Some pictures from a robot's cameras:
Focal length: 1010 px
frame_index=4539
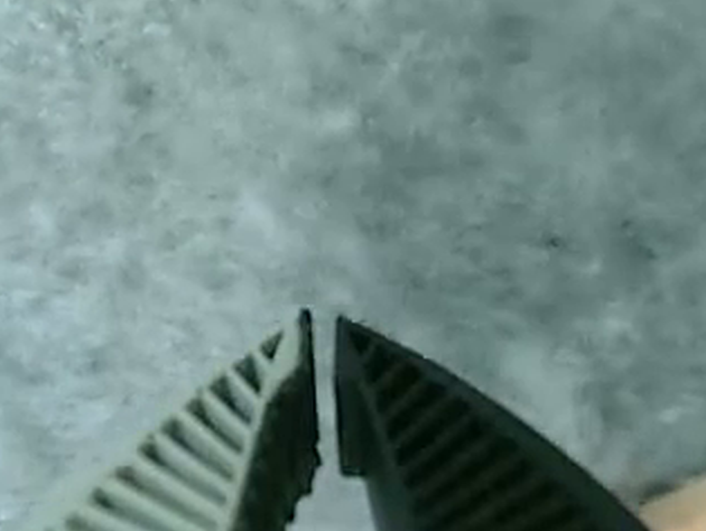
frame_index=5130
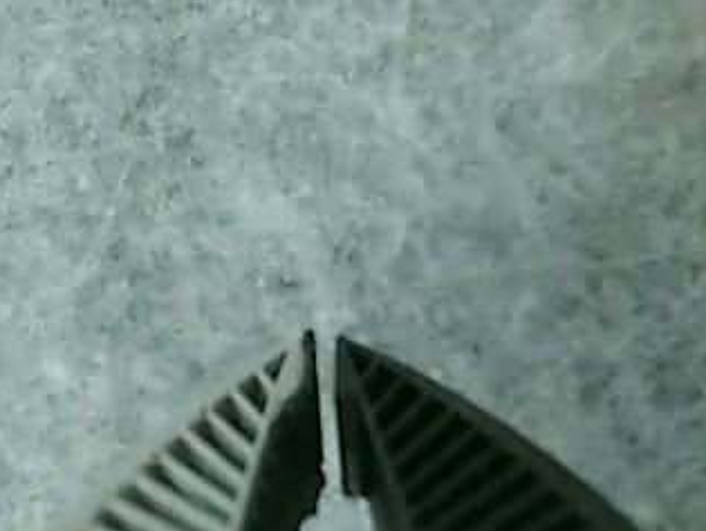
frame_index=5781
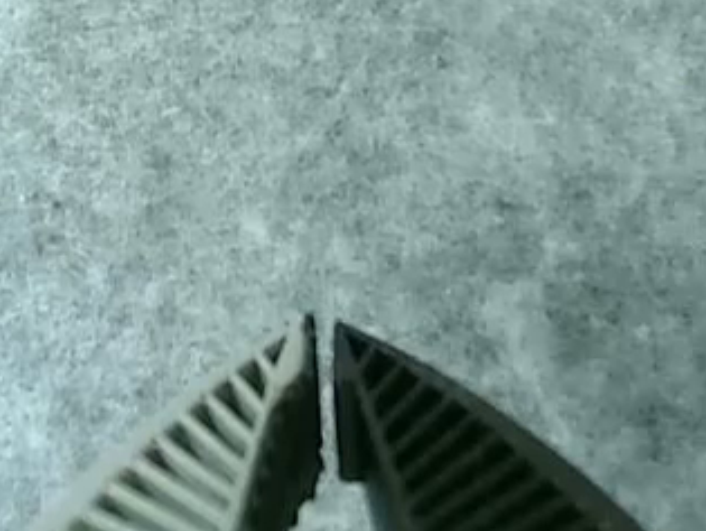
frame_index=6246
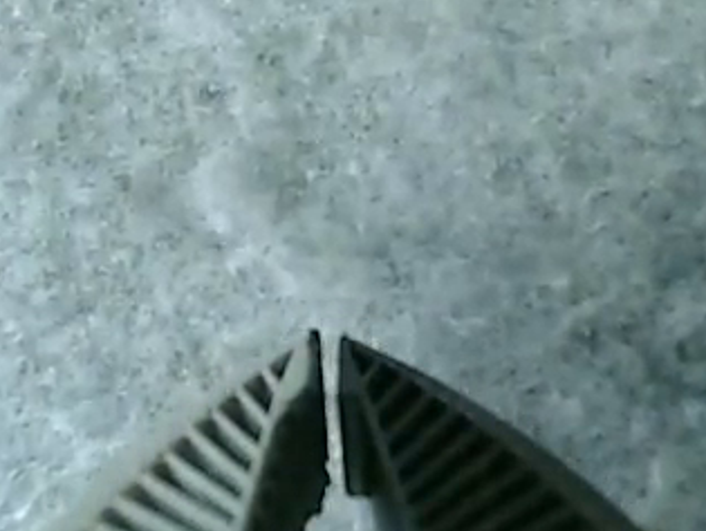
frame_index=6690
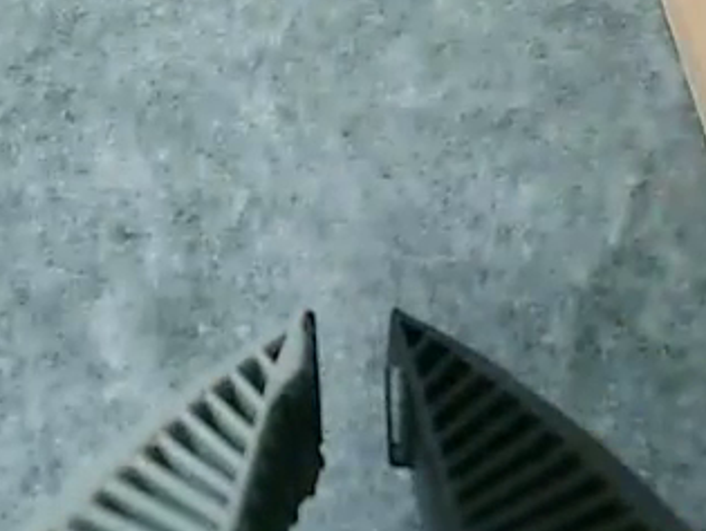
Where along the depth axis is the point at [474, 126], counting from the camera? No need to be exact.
Maybe 18 centimetres.
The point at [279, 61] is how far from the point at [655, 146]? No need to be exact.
About 7 centimetres, straight-line.
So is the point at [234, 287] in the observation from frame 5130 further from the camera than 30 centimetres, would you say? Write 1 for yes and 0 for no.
0
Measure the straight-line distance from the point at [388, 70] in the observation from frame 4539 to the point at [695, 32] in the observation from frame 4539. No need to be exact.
Around 4 centimetres.
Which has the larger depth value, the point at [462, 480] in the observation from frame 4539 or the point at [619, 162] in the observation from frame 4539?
I'd go with the point at [619, 162] in the observation from frame 4539.
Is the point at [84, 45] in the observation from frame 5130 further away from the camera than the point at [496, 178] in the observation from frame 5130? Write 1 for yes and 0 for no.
1
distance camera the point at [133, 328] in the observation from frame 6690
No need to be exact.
It's 18 centimetres away.
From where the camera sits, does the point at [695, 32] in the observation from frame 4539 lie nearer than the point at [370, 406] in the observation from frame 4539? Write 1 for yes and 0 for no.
0
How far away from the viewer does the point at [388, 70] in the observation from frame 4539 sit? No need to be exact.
Estimated at 14 centimetres.
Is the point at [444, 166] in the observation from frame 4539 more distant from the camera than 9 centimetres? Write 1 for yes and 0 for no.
1
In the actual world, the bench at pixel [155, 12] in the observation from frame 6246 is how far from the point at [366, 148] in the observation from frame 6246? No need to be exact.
Best guess: 5 centimetres.
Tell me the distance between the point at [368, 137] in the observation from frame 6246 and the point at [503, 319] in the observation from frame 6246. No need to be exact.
I get 4 centimetres.
